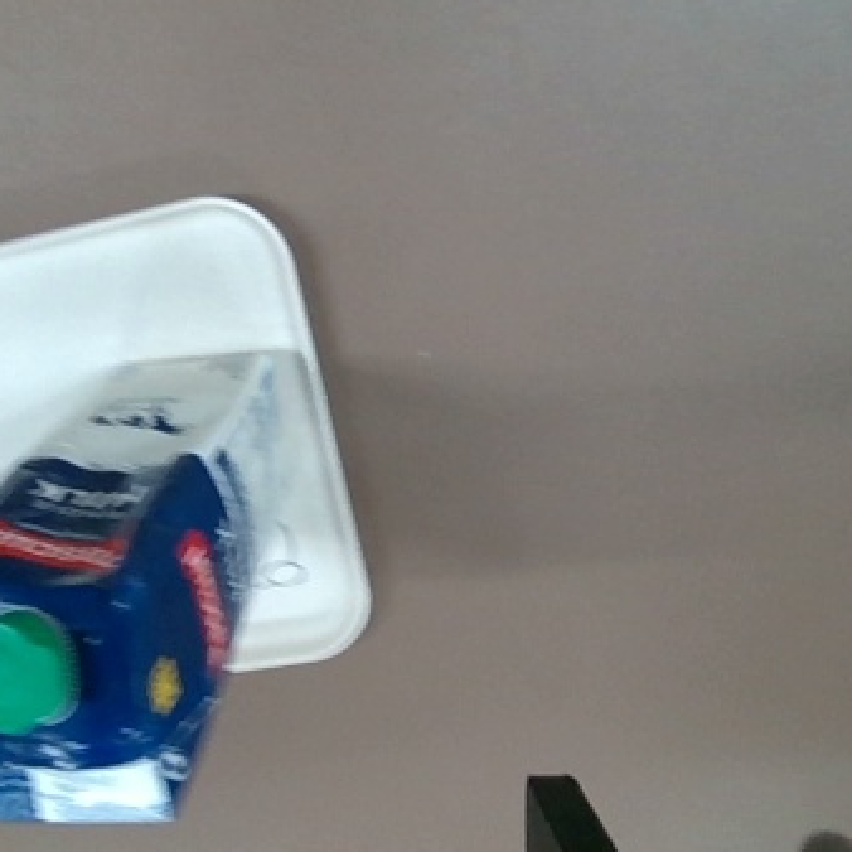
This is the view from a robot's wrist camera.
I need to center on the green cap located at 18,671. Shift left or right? I'd say left.
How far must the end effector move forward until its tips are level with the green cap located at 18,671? 8.7 centimeters ahead.
